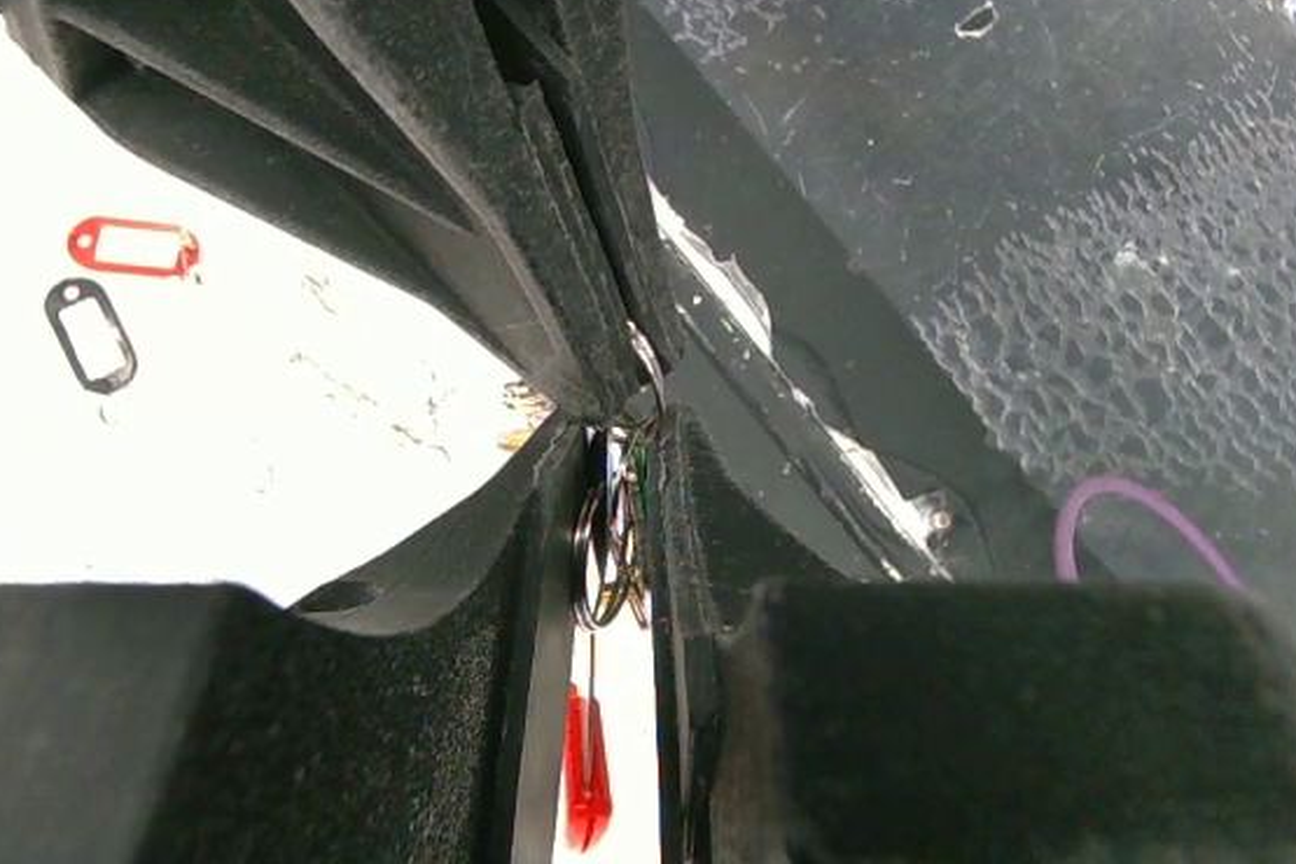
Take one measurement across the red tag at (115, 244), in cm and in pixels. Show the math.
Physical size ≈ 5.0 cm
Edge pixels: (69, 240), (199, 254)
Size in the image = √((199 − 69)² + (254 − 240)²) = 131 px
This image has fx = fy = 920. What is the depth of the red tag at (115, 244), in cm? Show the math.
Depth = focal length × physical size ÷ size in the image = 920 × 5.0 ÷ 131 = 35.1 cm
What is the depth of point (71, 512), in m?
0.343
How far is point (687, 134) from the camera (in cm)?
41.4
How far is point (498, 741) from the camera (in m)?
0.067
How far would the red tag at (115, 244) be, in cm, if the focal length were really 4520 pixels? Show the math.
Depth = focal length × physical size ÷ size in the image = 4520 × 5.0 ÷ 131 = 172.5 cm
